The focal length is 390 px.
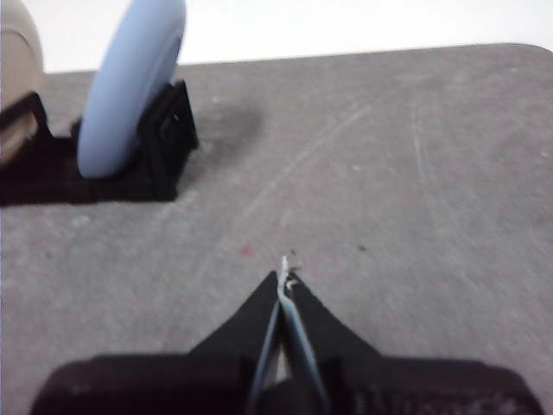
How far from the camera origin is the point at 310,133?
0.463 metres

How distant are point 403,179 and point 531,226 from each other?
111 mm

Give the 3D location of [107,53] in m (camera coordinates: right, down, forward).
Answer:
(-0.117, -0.102, 0.262)

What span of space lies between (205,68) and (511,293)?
0.606 m

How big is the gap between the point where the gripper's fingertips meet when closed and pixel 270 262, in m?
0.161

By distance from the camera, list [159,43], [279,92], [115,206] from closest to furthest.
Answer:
1. [159,43]
2. [115,206]
3. [279,92]

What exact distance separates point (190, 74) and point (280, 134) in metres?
0.293

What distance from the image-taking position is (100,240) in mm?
325

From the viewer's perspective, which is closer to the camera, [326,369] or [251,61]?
[326,369]

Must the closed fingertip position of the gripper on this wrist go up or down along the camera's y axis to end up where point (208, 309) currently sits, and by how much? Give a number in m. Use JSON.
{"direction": "down", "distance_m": 0.043}

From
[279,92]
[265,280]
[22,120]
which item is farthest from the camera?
[279,92]

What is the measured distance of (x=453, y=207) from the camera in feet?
1.087

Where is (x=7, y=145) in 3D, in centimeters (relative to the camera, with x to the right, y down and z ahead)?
(-27.8, -6.1, 39.3)

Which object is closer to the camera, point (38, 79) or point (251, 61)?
point (38, 79)

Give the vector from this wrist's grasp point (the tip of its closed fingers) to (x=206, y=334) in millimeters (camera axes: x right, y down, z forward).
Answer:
(-48, 54, 111)

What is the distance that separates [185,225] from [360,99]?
31.9 cm

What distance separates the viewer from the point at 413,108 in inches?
19.63

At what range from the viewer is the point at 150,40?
0.933 ft

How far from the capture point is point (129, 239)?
0.325 m

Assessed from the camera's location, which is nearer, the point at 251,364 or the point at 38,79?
the point at 251,364

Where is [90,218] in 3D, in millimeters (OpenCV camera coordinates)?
(-174, 11, 353)

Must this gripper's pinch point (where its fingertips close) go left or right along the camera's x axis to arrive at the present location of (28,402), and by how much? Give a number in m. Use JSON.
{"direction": "left", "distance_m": 0.141}

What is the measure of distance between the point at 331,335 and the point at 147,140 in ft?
0.933

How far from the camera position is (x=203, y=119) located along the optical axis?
51.3 centimetres

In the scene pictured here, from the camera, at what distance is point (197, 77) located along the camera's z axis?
65.5 cm

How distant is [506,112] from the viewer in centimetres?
47.2

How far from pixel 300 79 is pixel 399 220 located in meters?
0.372
